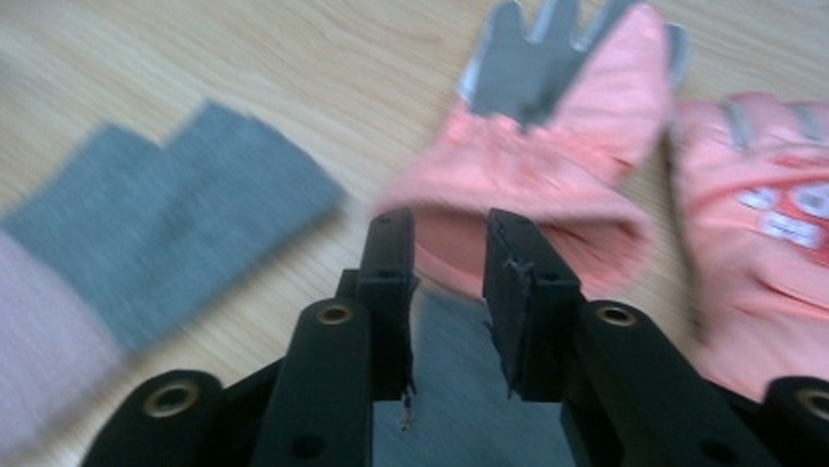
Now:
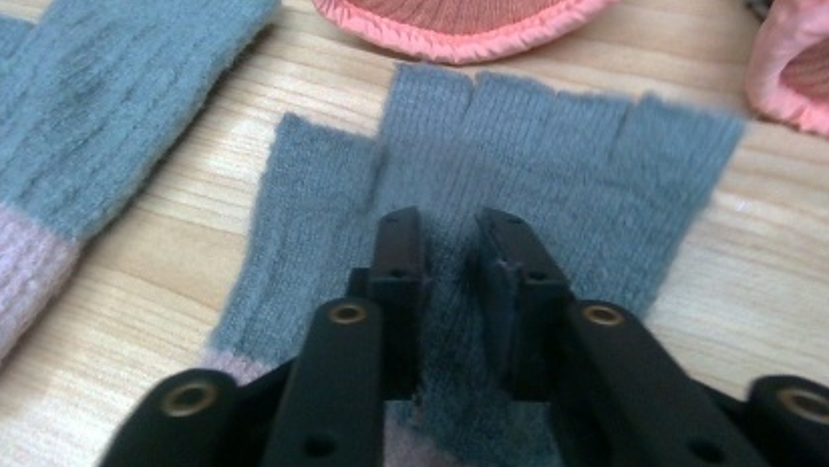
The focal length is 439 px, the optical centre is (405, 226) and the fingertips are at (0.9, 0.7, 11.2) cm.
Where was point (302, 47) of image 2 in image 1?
[352, 235]
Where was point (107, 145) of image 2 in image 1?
[181, 281]
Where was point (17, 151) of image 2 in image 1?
[114, 267]
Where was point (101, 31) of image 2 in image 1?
[206, 177]
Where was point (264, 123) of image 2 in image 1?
[303, 294]
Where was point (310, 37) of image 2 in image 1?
[358, 227]
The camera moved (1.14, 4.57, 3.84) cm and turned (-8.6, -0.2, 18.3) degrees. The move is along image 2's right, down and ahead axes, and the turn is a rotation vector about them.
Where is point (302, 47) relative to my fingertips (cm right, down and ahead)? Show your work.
Same point in image 1: (352, 235)
Lens distortion: small
Corrected for the turn = (352, 235) rotated by (8.6, 0.2, -18.3) degrees = (348, 186)
Shift in y = 186 - 47 = 139 px
Pixels from centre = 186 - 226 = -40 px
Depth = (focal length * move down - pixels from centre * move ahead) / shift = (439 * 4.57 - (-40) * 3.84) / 139 = (2006.23 - (-153.6)) / 139 = 2159.83 / 139 = 15.5 cm
Right of the camera = (x - centre x) * depth / focal length = (302 - 405) * 15.5 / 439 = -3.6 cm
Down from the camera = (y - centre y) * depth / focal length = (47 - 226) * 15.5 / 439 = -6.3 cm
From the fingertips = (right, down, depth) - fingertips = (-3.6, -6.3, 15.5) - (0.9, 0.7, 11.2) = (-4.5, -7.0, 4.3) cm
Between the fingers? no
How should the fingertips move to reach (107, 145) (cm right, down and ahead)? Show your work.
Same point in image 1: (181, 281)
Lens distortion: small
Corrected for the turn = (181, 281) rotated by (8.6, 0.2, -18.3) degrees = (205, 282)
Shift in y = 282 - 145 = 137 px
Pixels from centre = 282 - 226 = 56 px
Depth = (focal length * move down - pixels from centre * move ahead) / shift = (439 * 4.57 - 56 * 3.84) / 137 = (2006.23 - 215.04) / 137 = 1791.19 / 137 = 13.1 cm
Right of the camera = (x - centre x) * depth / focal length = (107 - 405) * 13.1 / 439 = -8.9 cm
Down from the camera = (y - centre y) * depth / focal length = (145 - 226) * 13.1 / 439 = -2.4 cm
From the fingertips = (right, down, depth) - fingertips = (-8.9, -2.4, 13.1) - (0.9, 0.7, 11.2) = (-9.8, -3.1, 1.9) cm
Between the fingers? no
